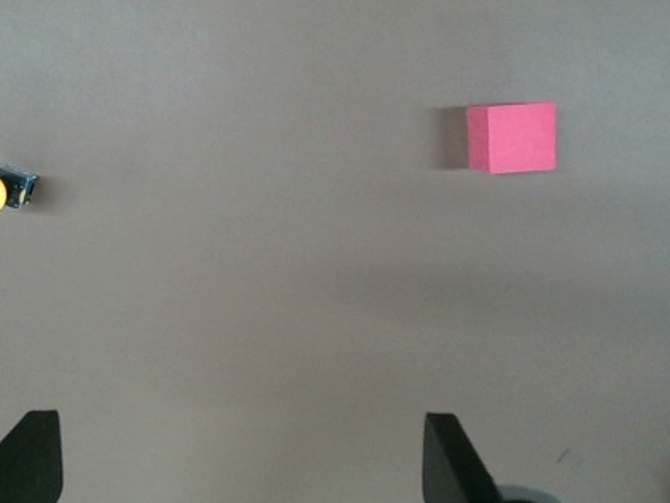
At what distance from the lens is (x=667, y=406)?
27.24 inches

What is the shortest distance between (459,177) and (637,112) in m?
0.182

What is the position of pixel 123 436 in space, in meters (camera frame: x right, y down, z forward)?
(-0.224, 0.196, 0.645)

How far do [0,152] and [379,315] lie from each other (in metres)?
0.408

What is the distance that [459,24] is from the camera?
0.578 meters

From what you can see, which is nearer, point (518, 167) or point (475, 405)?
point (518, 167)

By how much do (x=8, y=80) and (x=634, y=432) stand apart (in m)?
0.734

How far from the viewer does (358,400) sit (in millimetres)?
659

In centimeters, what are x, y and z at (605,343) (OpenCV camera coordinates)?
(27.8, 9.3, 66.8)

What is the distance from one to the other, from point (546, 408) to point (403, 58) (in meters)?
0.394

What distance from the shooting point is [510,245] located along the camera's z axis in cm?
63.4

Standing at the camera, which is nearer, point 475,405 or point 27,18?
point 27,18

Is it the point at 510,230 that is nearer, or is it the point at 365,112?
the point at 365,112

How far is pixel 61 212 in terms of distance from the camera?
58.4 cm

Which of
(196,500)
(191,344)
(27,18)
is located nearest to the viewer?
(27,18)

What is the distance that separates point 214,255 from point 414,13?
0.987ft

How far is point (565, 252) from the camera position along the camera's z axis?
2.103ft

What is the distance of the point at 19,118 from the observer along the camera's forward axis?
0.559 metres

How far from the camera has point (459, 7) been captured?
575mm

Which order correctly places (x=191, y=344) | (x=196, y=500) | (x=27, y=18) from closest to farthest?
1. (x=27, y=18)
2. (x=191, y=344)
3. (x=196, y=500)

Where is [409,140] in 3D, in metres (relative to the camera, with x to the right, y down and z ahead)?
(0.071, -0.107, 0.600)

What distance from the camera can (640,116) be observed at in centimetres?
61.5

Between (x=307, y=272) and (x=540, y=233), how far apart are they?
235 millimetres
